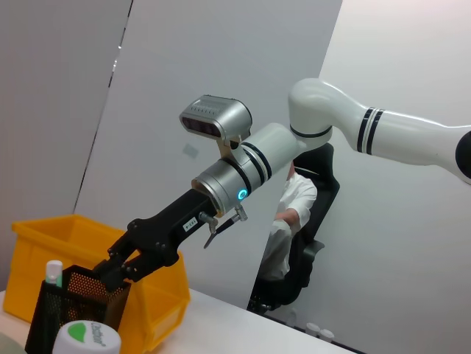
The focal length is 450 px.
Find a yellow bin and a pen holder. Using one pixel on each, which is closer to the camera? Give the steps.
Yellow bin: at (37, 245), depth: about 55.6 cm
Pen holder: at (82, 299), depth: about 43.8 cm
Depths: 43.8 < 55.6
Closer: pen holder
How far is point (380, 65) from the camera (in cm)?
238.4
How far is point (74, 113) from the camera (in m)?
0.816
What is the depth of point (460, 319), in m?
2.697
